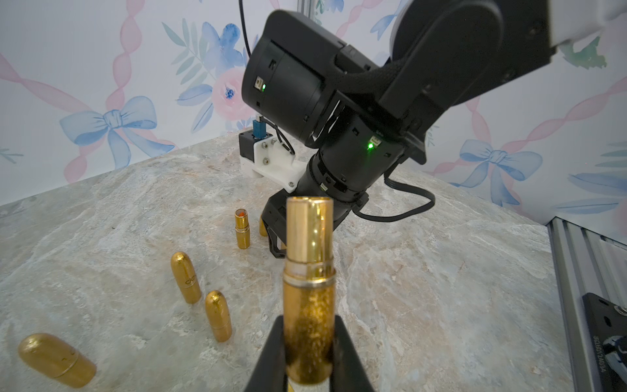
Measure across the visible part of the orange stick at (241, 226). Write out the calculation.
Real span ≈ 6.0 cm
Endpoints: (240, 208), (244, 249)
Span in pixels = √((244 − 240)² + (249 − 208)²) = 41 px
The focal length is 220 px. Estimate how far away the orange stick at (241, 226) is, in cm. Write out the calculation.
Depth = focal length × real span / span in pixels = 220 × 6.0 / 41 = 32.2 cm
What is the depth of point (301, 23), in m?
0.135
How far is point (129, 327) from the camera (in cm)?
23.4
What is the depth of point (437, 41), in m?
0.105
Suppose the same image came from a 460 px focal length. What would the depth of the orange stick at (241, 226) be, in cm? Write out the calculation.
Depth = focal length × real span / span in pixels = 460 × 6.0 / 41 = 67.3 cm
